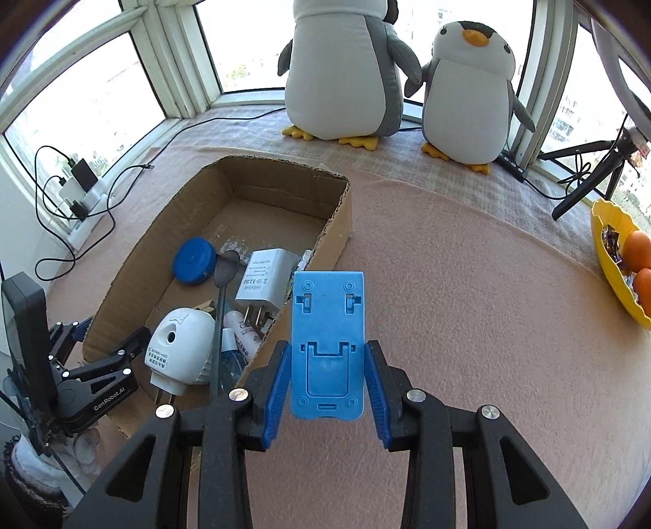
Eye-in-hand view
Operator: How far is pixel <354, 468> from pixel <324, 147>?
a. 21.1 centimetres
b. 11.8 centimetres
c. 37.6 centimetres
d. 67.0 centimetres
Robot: c
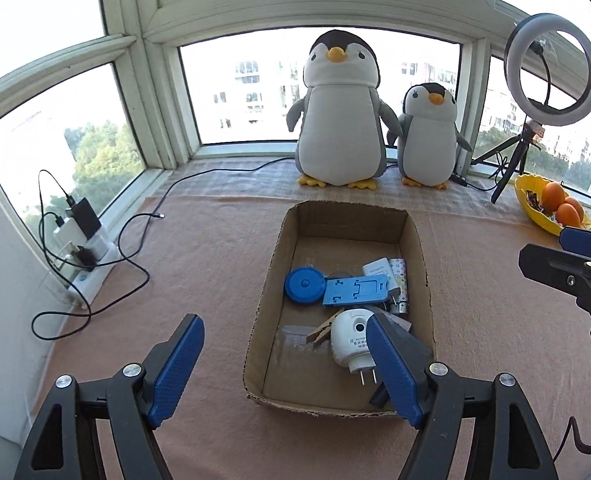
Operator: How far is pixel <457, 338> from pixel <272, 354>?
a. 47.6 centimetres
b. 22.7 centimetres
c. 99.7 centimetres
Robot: b
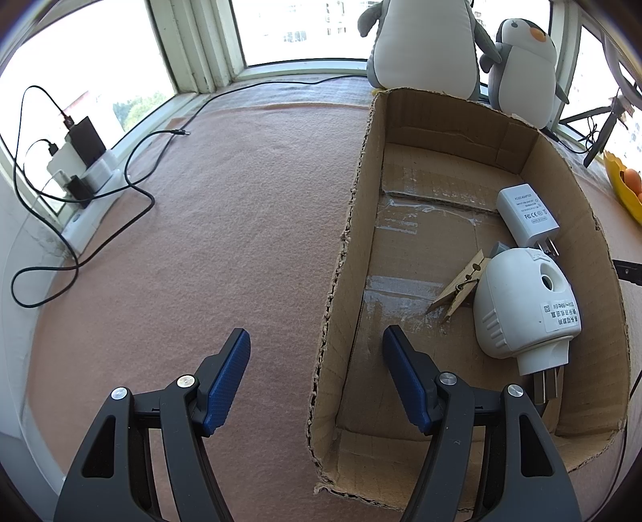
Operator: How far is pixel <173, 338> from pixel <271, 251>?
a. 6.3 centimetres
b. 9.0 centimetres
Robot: b
